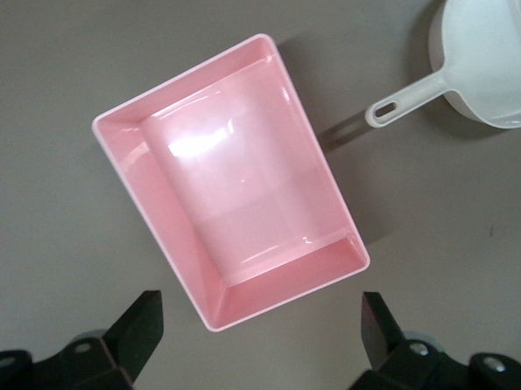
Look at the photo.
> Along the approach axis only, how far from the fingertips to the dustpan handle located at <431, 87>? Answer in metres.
0.279
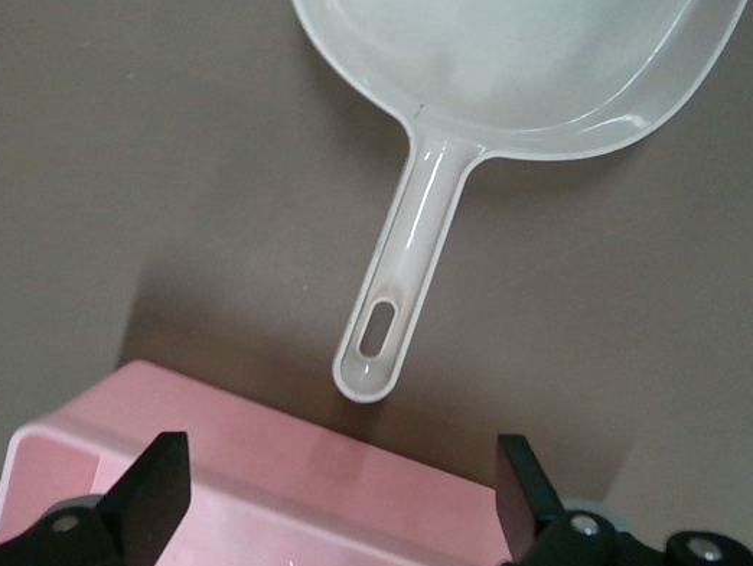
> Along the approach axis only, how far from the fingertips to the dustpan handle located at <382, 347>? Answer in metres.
0.107
